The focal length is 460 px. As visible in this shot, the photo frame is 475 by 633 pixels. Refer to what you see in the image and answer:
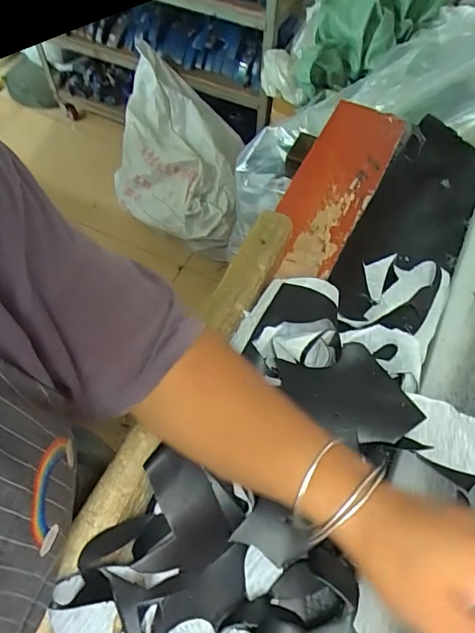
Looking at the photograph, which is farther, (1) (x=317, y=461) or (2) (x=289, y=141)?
(2) (x=289, y=141)

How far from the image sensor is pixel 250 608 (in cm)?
38.2

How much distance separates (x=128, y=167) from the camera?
1.574 metres

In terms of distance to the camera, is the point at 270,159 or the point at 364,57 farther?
the point at 364,57

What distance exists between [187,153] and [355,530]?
1411mm

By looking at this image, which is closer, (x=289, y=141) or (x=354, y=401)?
(x=354, y=401)

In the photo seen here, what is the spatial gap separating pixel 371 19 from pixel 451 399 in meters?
0.994

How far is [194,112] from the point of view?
148.5 cm

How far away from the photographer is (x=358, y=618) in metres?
0.366

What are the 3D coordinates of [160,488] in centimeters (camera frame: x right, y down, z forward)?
(-6.6, 14.8, 39.6)

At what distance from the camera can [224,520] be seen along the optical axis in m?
0.409

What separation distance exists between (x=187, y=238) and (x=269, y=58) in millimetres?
631

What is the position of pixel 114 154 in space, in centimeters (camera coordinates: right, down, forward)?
(-47.5, -62.8, 177.9)

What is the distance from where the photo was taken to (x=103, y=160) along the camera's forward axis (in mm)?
1832

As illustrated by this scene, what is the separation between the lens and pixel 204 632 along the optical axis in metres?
0.380

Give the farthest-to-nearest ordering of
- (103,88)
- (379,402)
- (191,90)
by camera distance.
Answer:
(103,88), (191,90), (379,402)

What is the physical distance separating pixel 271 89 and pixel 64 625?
121.5 centimetres

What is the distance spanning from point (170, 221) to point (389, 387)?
122.8cm

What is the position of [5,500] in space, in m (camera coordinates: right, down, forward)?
(-0.113, 0.090, 0.225)

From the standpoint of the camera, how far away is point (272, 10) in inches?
54.21

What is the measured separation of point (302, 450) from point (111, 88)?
172.2 centimetres

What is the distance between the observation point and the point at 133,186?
5.278 feet

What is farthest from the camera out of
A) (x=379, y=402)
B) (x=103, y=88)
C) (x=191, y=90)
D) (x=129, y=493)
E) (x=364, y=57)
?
(x=103, y=88)
